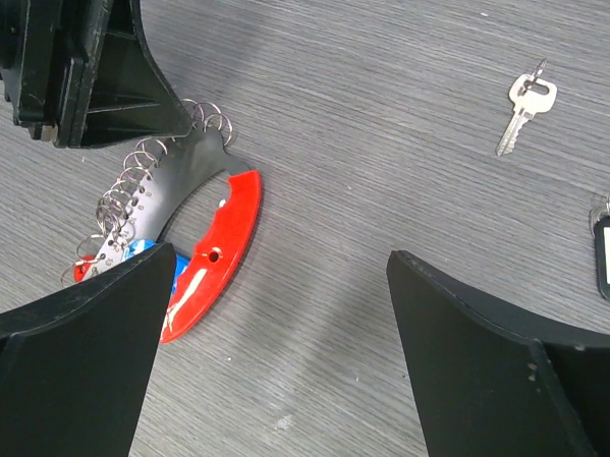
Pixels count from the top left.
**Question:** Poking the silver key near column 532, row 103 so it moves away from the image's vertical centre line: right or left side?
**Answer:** left

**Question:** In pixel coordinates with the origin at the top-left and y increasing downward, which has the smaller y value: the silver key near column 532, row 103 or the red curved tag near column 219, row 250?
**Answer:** the silver key

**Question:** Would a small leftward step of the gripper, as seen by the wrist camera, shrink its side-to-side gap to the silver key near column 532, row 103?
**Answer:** no

